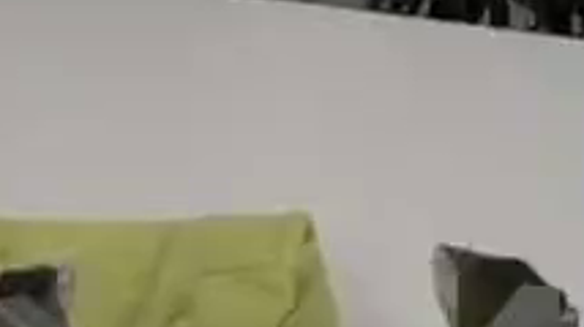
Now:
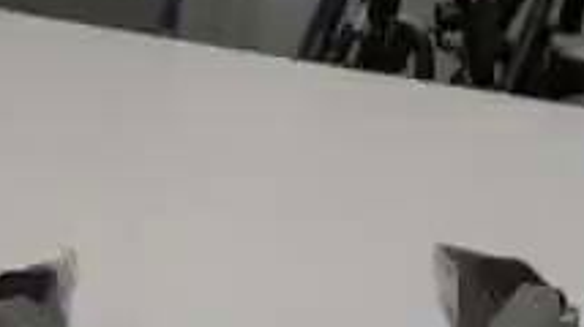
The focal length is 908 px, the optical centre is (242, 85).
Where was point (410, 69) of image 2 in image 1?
[485, 21]
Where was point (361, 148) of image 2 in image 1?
[448, 108]
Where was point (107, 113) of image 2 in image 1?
[183, 78]
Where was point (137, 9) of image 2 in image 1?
out of view
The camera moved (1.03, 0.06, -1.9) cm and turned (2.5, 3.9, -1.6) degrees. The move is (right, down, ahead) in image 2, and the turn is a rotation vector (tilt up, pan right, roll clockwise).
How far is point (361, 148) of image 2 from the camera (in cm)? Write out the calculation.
Same point in image 1: (448, 108)
Lens distortion: small
With the camera's turn undone = (448, 108) rotated by (-2.5, -3.9, 1.6) degrees = (383, 152)
Disparity in x = 383 - 361 = 22 px
Pixels from centre = 383 - 242 = 141 px
Depth = (focal length × move right - pixels from centre × move ahead) / disparity = (908 × 1.03 - 141 × (-1.9)) / 22 = (935.24 - (-267.9)) / 22 = 1203.14 / 22 = 54.7 cm
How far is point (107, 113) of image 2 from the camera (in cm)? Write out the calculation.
Same point in image 1: (183, 78)
Lens distortion: small
With the camera's turn undone = (183, 78) rotated by (-2.5, -3.9, 1.6) degrees = (120, 115)
Disparity in x = 120 - 107 = 13 px
Pixels from centre = 120 - 242 = -122 px
Depth = (focal length × move right - pixels from centre × move ahead) / disparity = (908 × 1.03 - (-122) × (-1.9)) / 13 = (935.24 - 231.8) / 13 = 703.44 / 13 = 54.1 cm
